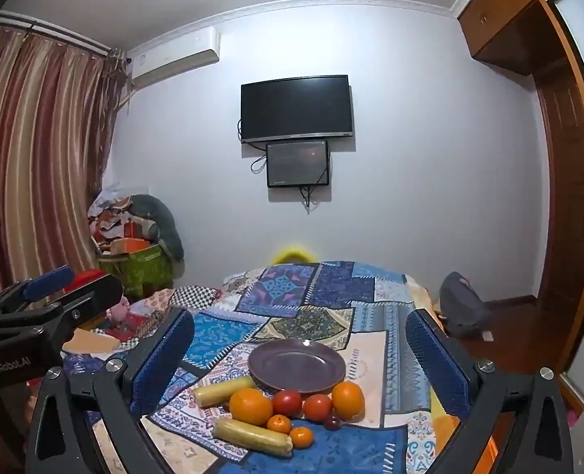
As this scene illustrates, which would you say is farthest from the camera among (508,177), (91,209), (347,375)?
(91,209)

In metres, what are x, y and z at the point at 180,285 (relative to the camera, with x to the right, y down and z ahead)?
(-0.905, 0.388, 1.887)

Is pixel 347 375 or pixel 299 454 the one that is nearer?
pixel 299 454

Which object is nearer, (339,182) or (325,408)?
(325,408)

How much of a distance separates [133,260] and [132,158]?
966 millimetres

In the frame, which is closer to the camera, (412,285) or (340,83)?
(412,285)

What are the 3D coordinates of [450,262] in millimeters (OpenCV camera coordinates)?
(1125, 174, 1541)

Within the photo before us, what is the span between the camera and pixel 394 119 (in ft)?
4.73

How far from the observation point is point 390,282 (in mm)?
790

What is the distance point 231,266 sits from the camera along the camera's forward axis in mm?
1792

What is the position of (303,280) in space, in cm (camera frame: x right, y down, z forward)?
(3.7, 14.5, 84.2)

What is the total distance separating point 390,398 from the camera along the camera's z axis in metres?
0.34

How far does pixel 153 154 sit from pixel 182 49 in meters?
0.90

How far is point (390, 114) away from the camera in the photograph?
1439 millimetres

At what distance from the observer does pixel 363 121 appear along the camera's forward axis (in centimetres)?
148.1

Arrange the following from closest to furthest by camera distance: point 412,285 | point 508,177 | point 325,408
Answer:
point 325,408, point 412,285, point 508,177

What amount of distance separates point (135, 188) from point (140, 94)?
89.3 cm

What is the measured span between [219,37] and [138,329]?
2.06 meters

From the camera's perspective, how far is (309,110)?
1.46 metres

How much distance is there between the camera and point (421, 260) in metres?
1.58

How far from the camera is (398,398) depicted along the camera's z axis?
1.089ft

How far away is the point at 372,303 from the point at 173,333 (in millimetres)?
683

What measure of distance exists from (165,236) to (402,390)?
5.811 feet
